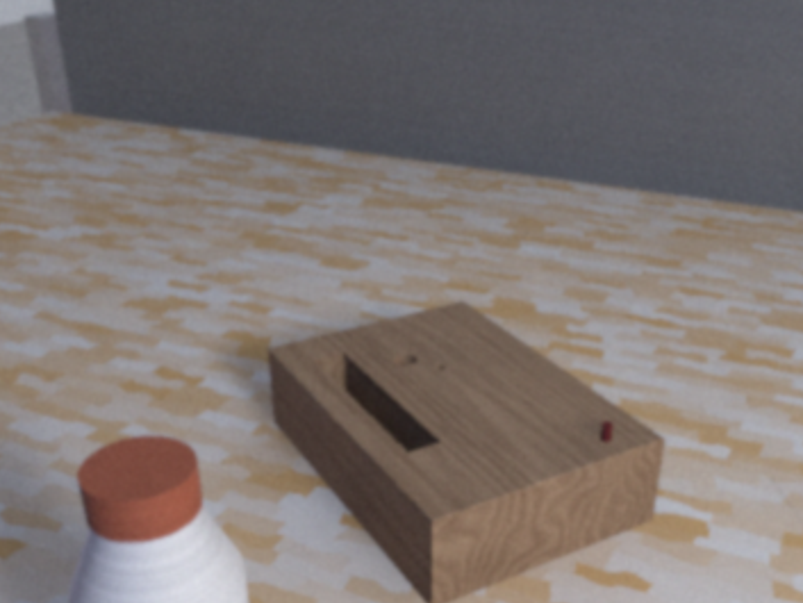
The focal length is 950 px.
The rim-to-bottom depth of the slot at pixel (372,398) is 0.9 inches.
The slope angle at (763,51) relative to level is 90 degrees.
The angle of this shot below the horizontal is 24 degrees.
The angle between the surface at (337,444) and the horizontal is 90 degrees.
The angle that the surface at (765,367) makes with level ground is 0 degrees.
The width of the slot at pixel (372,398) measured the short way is 0.6 inches.
